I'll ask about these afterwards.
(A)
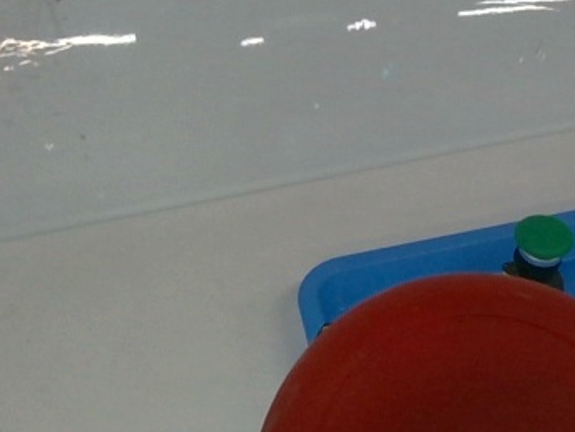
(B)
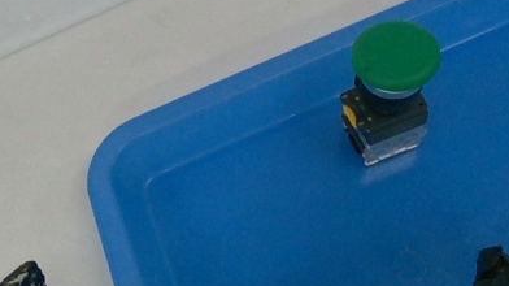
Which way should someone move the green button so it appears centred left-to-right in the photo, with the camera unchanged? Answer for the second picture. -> left
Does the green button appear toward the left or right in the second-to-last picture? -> right
